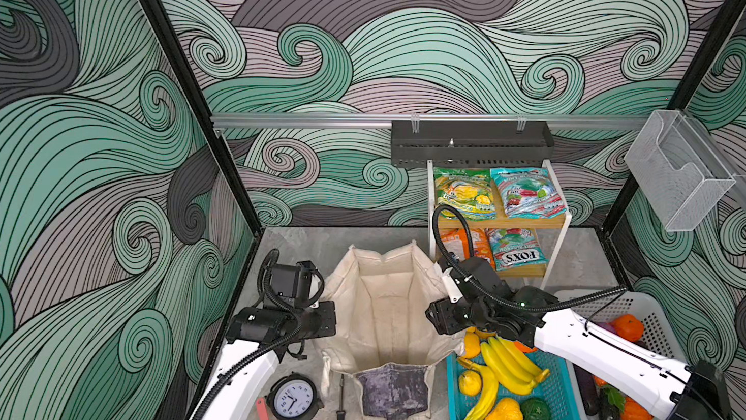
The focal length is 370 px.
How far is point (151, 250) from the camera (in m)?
0.792
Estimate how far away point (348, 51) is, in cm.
85.6
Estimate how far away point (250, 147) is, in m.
1.048
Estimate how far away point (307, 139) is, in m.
1.034
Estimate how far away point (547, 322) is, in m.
0.522
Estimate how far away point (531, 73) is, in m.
0.894
